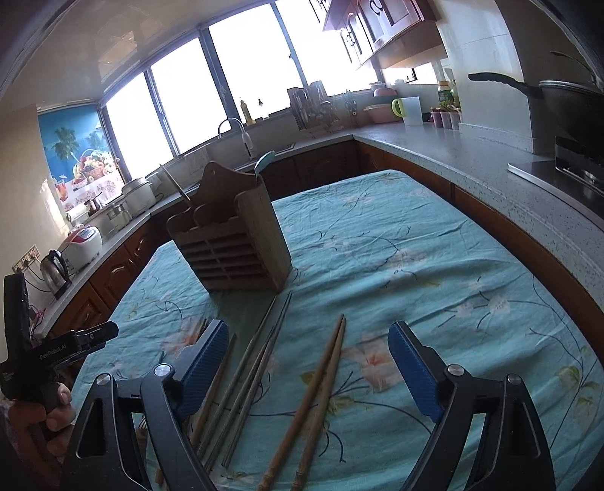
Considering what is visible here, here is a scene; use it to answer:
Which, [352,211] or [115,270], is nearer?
[352,211]

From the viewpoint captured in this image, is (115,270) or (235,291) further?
(115,270)

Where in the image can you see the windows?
[257, 76]

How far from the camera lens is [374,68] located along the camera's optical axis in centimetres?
139.9

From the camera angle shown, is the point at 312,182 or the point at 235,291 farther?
the point at 312,182

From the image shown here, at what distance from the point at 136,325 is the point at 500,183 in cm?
67.9

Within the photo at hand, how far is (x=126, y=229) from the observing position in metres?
1.257

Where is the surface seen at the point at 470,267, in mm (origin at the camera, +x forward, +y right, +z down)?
(224, 193, 9)

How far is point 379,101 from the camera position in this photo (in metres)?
1.298

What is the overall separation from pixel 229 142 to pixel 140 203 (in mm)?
894

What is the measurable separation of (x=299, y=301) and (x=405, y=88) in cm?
173.4

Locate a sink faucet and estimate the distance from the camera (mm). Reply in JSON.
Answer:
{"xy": [247, 140], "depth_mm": 1491}

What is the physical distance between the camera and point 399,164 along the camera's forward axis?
0.634m

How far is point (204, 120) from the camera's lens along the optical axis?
1647 millimetres

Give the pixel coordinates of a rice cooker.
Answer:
(85, 242)

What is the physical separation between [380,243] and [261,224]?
0.169 meters

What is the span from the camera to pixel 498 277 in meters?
0.197

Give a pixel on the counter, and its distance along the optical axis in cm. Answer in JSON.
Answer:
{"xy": [472, 162], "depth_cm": 35.2}

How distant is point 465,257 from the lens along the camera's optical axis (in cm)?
24.1

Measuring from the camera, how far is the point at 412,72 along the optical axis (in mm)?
1014

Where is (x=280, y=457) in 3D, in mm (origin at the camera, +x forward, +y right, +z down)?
(131, -21, 153)

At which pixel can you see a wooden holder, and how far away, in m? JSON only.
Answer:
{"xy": [236, 242], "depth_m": 0.272}
